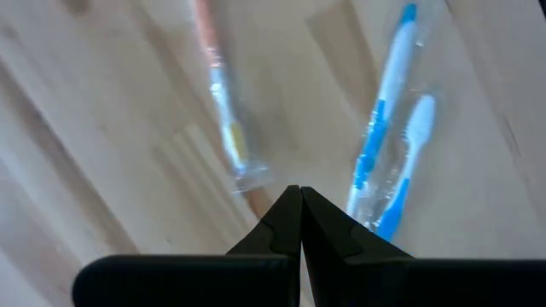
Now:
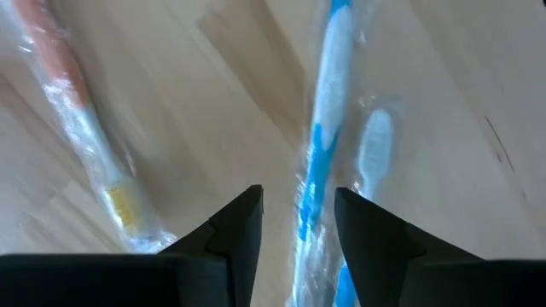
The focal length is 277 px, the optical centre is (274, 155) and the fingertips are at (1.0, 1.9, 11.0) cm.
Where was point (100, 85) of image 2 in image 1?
[234, 54]
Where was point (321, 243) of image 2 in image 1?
[371, 190]
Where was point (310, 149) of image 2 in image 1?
[374, 118]
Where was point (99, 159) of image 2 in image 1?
[224, 106]
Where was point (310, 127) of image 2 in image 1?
[375, 101]
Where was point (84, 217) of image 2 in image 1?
[197, 151]
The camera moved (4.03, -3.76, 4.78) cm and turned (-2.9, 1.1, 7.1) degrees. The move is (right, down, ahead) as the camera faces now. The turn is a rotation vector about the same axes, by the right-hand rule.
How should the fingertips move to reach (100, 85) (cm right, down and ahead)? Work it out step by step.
Same point in image 1: (234, 54)
Lens distortion: small
Corrected for the turn = (234, 54) rotated by (2.9, -1.1, -7.1) degrees = (214, 44)
Parallax in x = 214 - 100 = 114 px
Pixels from centre = 214 - 274 = -60 px
Depth = (focal length * move right - pixels from centre * move ahead) / parallax = (277 * 4.03 - (-60) * 4.78) / 114 = (1116.31 - (-286.8)) / 114 = 1403.11 / 114 = 12.3 cm
Right of the camera = (x - centre x) * depth / focal length = (100 - 274) * 12.3 / 277 = -7.7 cm
Down from the camera = (y - centre y) * depth / focal length = (85 - 155) * 12.3 / 277 = -3.1 cm
From the fingertips = (right, down, depth) - fingertips = (-7.7, -3.1, 12.3) - (1.0, 1.9, 11.0) = (-8.7, -5.0, 1.3) cm
Between the fingers? no
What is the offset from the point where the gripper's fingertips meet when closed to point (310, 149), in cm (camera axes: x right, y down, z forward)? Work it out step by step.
Same point in image 1: (374, 118)
Lens distortion: small
Corrected for the turn = (374, 118) rotated by (2.9, -1.1, -7.1) degrees = (363, 92)
Parallax in y = 92 - 149 = -57 px
Pixels from centre = 92 - 155 = -63 px
Depth = (focal length * move down - pixels from centre * move ahead) / parallax = (277 * (-3.76) - (-63) * 4.78) / (-57) = (-1041.52 - (-301.14)) / (-57) = -740.38 / (-57) = 13.0 cm
Right of the camera = (x - centre x) * depth / focal length = (310 - 274) * 13.0 / 277 = 1.7 cm
Down from the camera = (y - centre y) * depth / focal length = (149 - 155) * 13.0 / 277 = -0.3 cm
From the fingertips = (right, down, depth) - fingertips = (1.7, -0.3, 13.0) - (1.0, 1.9, 11.0) = (0.7, -2.2, 2.0) cm
Between the fingers? no
